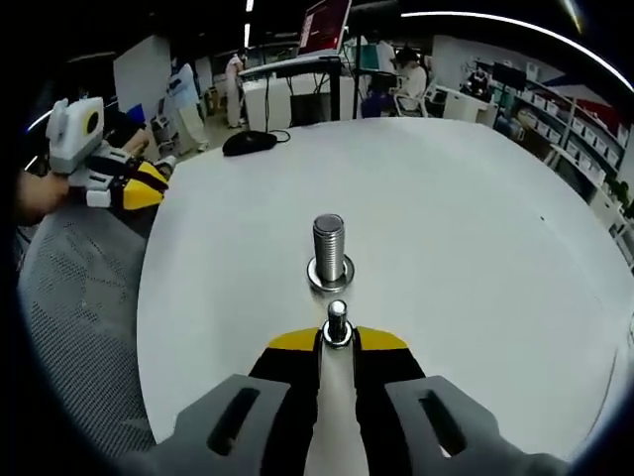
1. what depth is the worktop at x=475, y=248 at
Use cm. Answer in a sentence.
Relative to the camera, the worktop at x=475, y=248 sits at a depth of 18.9 centimeters.
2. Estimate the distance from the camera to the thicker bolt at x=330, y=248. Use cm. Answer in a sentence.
In camera coordinates, the thicker bolt at x=330, y=248 has a depth of 12.6 centimeters.
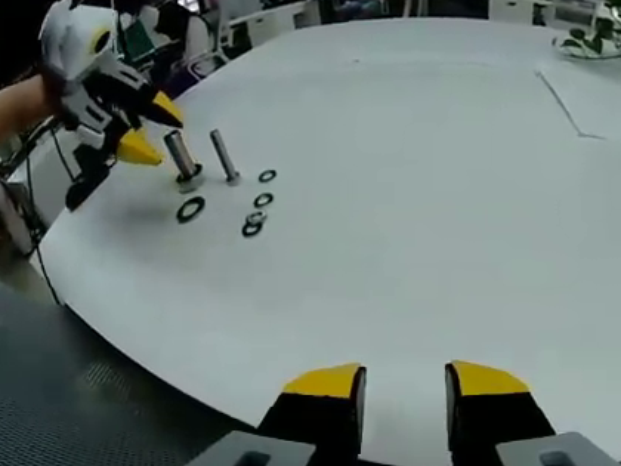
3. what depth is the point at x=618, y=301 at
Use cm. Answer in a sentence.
Relative to the camera, the point at x=618, y=301 sits at a depth of 11.6 centimeters.
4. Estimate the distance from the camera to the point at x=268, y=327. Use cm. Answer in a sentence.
In camera coordinates, the point at x=268, y=327 has a depth of 18.8 centimeters.
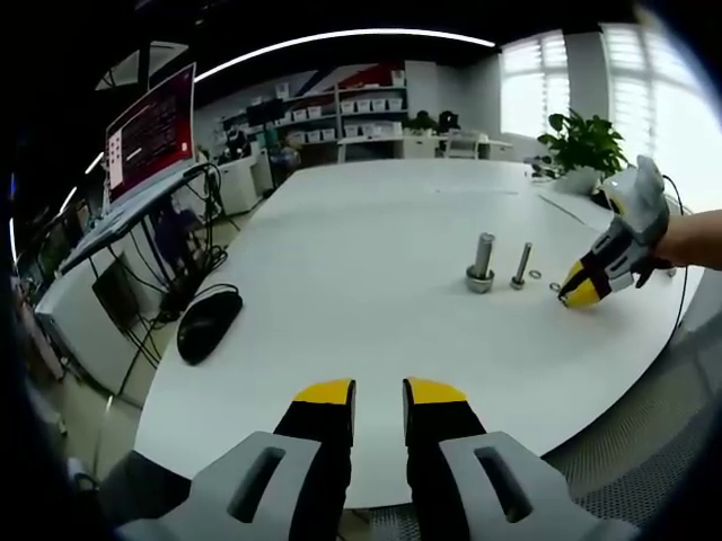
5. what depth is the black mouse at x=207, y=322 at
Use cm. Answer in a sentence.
Relative to the camera, the black mouse at x=207, y=322 sits at a depth of 21.8 centimeters.
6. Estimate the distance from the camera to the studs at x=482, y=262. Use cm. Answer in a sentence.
In camera coordinates, the studs at x=482, y=262 have a depth of 24.8 centimeters.
